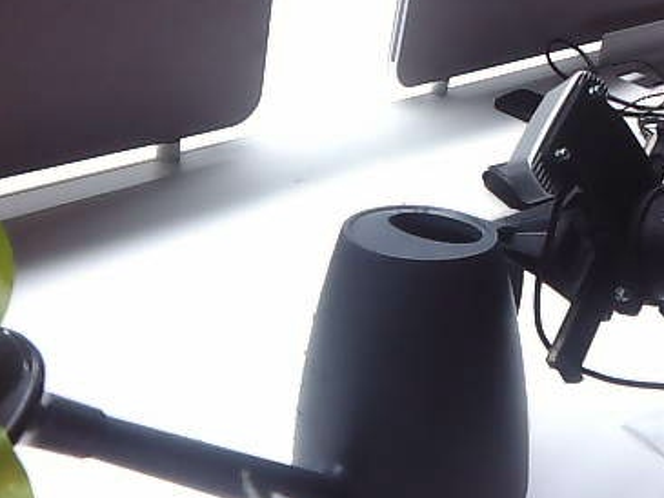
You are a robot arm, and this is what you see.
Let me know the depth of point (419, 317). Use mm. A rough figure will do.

407 millimetres.

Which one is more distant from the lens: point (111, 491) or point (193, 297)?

Point (193, 297).

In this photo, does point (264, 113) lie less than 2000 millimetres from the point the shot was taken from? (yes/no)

Yes.

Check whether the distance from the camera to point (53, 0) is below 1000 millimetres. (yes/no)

Yes.

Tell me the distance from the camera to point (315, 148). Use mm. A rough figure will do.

878 millimetres.

